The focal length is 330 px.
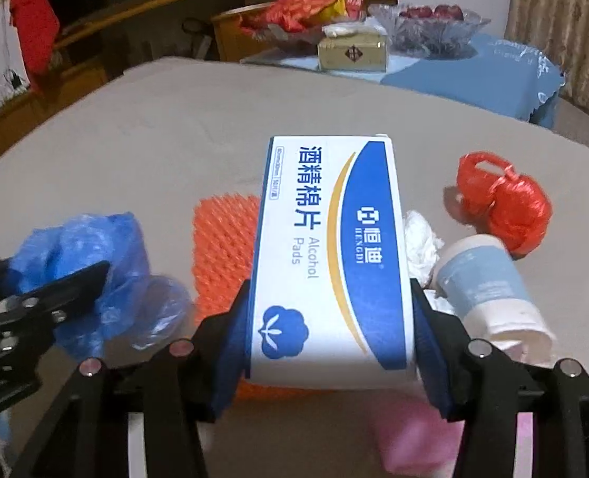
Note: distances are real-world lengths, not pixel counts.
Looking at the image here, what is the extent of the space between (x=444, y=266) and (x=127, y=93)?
2.493ft

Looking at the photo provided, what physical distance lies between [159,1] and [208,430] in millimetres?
1239

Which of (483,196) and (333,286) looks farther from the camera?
(483,196)

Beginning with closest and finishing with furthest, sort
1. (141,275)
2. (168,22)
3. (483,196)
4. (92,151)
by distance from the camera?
(141,275)
(483,196)
(92,151)
(168,22)

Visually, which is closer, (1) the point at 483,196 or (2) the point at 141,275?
(2) the point at 141,275

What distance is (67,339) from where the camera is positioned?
119 mm

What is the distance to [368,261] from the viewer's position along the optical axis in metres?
0.110

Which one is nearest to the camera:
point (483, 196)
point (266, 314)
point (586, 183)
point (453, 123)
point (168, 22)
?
point (266, 314)

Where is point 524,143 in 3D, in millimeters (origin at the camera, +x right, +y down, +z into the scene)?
(265, -107, 294)

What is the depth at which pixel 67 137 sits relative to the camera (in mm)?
522

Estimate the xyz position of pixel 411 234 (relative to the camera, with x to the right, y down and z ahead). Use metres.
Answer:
(0.074, -0.002, 0.197)

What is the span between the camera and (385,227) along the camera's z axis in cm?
11.6

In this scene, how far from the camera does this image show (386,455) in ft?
0.415

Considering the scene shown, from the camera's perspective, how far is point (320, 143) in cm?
13.7

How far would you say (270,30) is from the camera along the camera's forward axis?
52.2 cm

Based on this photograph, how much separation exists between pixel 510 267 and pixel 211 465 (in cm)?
19.8

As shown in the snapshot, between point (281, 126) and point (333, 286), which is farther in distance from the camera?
point (281, 126)

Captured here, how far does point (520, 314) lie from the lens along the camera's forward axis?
0.116 meters

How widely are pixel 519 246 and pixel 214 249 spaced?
213mm

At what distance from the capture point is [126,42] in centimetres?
119.9

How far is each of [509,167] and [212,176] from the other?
28.1cm

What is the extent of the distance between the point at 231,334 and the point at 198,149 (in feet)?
1.093

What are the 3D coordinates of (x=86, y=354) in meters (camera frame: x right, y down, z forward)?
(-0.102, 0.058, 0.126)
